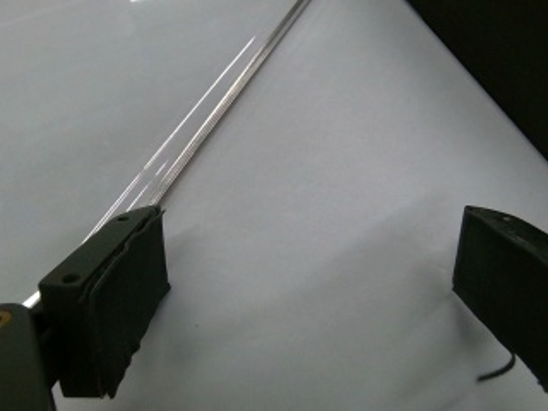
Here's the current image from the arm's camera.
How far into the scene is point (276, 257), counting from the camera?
approx. 108 millimeters

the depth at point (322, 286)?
approx. 105 millimeters

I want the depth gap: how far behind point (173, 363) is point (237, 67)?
approx. 36 millimeters

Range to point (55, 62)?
approx. 131 millimeters

